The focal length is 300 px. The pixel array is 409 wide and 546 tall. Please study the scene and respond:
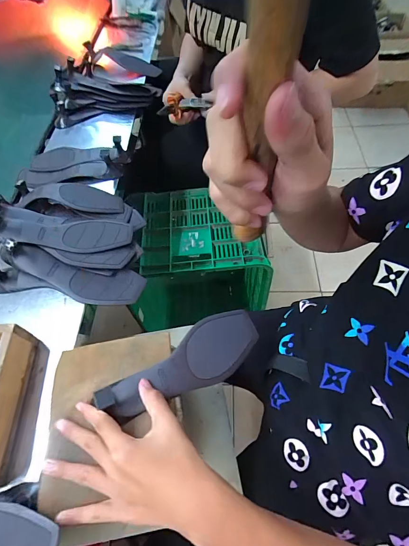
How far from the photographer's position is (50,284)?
0.488 metres

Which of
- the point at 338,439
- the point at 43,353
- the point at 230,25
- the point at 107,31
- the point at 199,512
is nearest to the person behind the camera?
the point at 199,512

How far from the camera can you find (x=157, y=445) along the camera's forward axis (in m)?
0.311

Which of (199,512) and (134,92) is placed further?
(134,92)

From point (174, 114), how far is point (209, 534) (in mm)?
731

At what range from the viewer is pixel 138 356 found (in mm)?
396

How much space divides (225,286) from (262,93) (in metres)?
1.156

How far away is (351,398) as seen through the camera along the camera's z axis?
1.129ft

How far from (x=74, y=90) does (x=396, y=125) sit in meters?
2.106

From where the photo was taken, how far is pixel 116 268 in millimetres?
499

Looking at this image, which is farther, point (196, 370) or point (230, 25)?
point (230, 25)

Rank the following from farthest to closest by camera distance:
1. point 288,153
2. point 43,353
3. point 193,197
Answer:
1. point 193,197
2. point 43,353
3. point 288,153

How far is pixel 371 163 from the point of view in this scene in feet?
5.776

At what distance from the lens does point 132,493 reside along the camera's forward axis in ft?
0.972

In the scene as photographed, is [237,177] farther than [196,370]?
No

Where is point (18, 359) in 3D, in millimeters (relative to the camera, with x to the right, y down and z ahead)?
(-248, 115, 408)

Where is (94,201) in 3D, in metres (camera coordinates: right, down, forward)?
(-0.208, -0.134, 0.562)

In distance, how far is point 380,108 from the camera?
6.290ft

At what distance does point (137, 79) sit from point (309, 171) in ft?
2.900

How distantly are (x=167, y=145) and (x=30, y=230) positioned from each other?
44.1cm

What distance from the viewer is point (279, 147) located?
0.147 m

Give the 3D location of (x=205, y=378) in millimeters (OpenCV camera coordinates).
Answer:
(2, 133, 387)

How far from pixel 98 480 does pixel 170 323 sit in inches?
37.32
